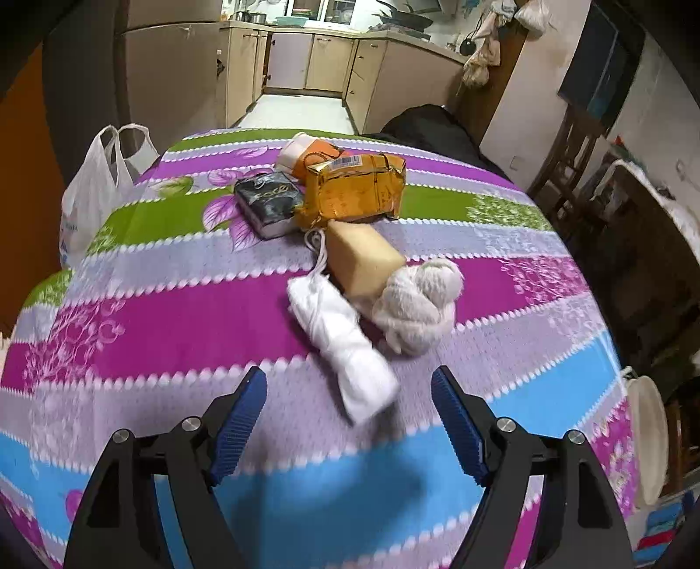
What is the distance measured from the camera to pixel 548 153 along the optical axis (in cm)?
113.3

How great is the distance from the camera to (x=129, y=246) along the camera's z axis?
164 millimetres

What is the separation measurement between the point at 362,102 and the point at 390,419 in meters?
1.824

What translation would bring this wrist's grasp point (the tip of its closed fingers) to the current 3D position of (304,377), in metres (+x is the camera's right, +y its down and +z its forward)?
(-0.024, 0.008, 0.011)

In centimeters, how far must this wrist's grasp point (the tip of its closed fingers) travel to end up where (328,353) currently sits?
1.3

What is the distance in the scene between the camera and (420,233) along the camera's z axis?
0.761 ft

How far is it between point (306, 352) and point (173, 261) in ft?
0.395

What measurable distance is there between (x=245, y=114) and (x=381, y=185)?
2.176 m

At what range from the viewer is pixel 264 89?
6.699ft

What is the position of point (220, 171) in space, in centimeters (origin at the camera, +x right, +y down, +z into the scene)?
(-13.5, -13.4, 23.7)

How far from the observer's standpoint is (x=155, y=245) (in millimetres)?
170

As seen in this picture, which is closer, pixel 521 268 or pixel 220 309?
pixel 220 309

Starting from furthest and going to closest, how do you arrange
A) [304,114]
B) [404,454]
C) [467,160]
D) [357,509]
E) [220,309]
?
[304,114], [467,160], [220,309], [404,454], [357,509]

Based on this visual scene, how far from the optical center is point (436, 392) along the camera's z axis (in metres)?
0.110

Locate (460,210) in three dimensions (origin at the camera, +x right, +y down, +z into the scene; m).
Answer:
(0.127, -0.101, 0.275)

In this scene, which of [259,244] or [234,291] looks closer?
[234,291]

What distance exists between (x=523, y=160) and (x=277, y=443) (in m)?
1.777

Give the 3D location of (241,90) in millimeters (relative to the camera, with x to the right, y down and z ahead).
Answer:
(-716, -1388, 1280)

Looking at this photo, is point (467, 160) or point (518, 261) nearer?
point (518, 261)

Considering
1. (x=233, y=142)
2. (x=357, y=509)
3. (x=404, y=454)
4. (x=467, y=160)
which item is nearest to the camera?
(x=357, y=509)

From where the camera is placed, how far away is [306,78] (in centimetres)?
202.8

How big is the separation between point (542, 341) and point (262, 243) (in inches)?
9.74

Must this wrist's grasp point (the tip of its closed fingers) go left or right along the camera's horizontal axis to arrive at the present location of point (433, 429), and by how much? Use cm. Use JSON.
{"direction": "right", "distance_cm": 4.9}

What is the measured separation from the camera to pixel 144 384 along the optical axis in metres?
0.115

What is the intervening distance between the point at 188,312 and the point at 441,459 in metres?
0.175

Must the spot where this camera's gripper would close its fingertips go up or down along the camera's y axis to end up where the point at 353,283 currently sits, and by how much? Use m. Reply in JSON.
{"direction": "up", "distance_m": 0.044}

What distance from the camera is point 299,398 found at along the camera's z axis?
0.134 meters
